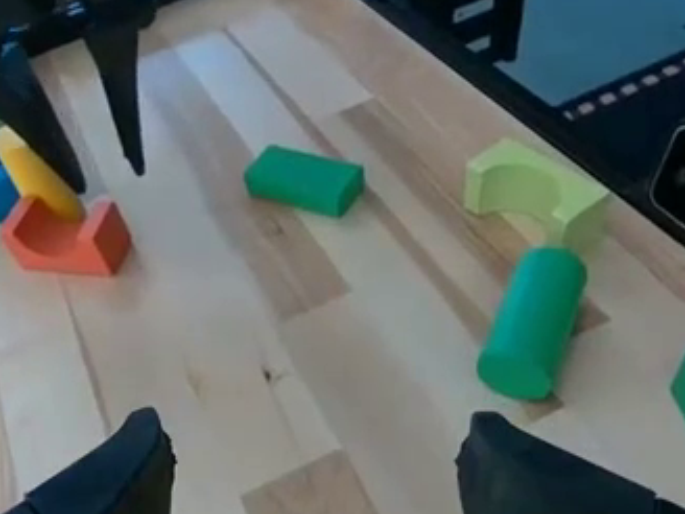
Prompt: Sweeping the green cylinder near x=521, y=362 away from the green block near x=308, y=180 means moving it which way in the image, left or right?
Response: right

Prompt: Reading the photo as a north-up map, which of the green block near x=308, y=180 or the green cylinder near x=521, y=362 would you reach first when walking in from its northern edge?
Response: the green block

Prompt: Does moving the green cylinder near x=521, y=362 to the image centre require increasing its x-coordinate?
Response: no

